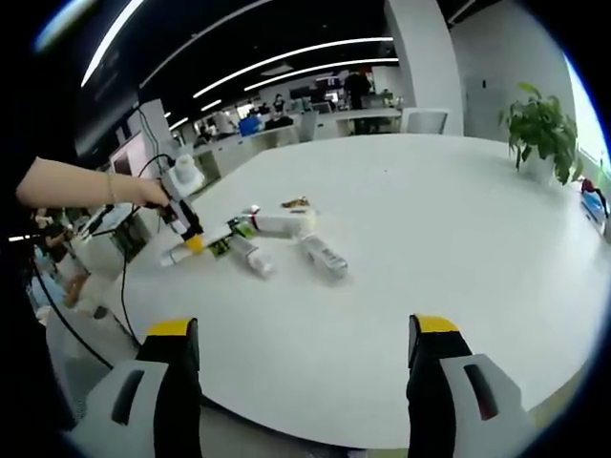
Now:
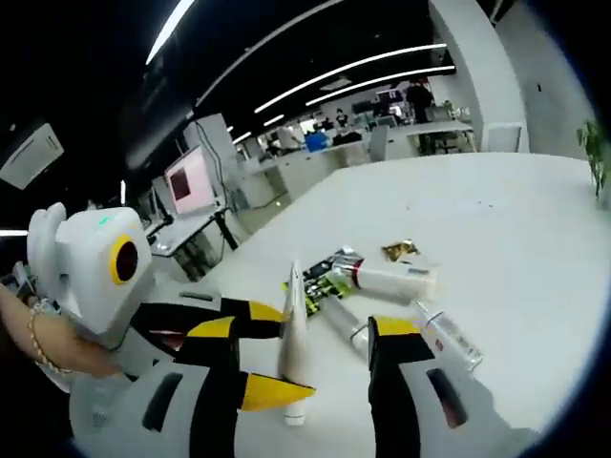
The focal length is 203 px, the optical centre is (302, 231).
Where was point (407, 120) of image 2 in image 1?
[343, 107]
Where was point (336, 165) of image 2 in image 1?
[264, 148]
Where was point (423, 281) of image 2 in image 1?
[301, 218]
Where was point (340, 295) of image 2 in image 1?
[244, 237]
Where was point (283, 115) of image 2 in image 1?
[220, 101]
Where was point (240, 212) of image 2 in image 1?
hidden
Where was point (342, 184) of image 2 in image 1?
[263, 162]
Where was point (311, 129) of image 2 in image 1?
[247, 114]
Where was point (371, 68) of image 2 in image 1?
[314, 56]
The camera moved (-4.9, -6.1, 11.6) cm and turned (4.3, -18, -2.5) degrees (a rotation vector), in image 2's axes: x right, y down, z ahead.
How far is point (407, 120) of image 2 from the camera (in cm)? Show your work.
Same point in image 1: (343, 107)
Lens distortion: too large to triangulate
Depth: about 341.3 cm
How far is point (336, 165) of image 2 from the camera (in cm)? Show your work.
Same point in image 1: (264, 148)
Lens distortion: small
With the camera's turn undone = (264, 148) rotated by (-4.3, 18, 2.5) degrees = (332, 166)
Shift in x = 332 - 336 = -4 px, too small to triangulate
Depth: about 274.7 cm
